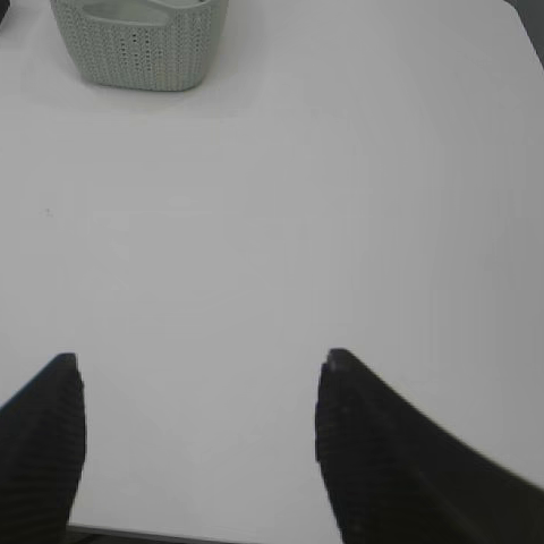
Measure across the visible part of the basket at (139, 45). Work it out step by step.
Physical span ~ 13.4 cm
Edge pixels: (66, 45), (218, 45)
Apparent span = 218 - 66 = 152 px
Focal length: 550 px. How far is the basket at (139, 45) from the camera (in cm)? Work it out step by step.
Distance = focal length * physical span / apparent span = 550 * 13.4 / 152 = 48.5 cm
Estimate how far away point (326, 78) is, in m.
0.541
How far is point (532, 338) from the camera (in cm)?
37.6
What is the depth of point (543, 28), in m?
0.857
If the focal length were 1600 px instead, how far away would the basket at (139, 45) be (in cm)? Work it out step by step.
Distance = focal length * physical span / apparent span = 1600 * 13.4 / 152 = 141.1 cm
